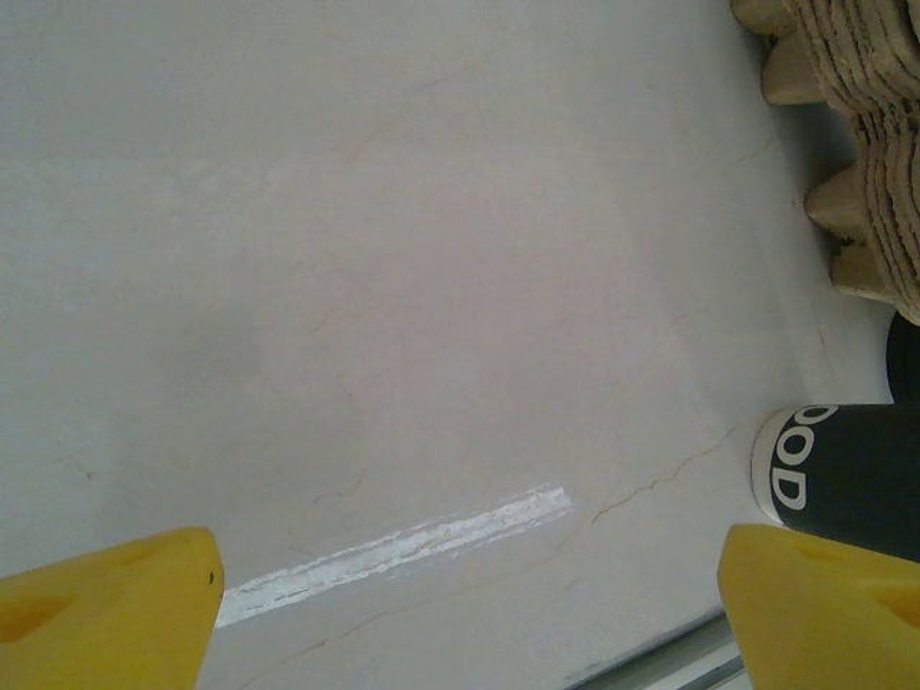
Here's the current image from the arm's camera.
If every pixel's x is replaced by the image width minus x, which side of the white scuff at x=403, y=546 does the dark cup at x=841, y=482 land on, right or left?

left

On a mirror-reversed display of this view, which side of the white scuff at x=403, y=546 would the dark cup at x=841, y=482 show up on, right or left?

left

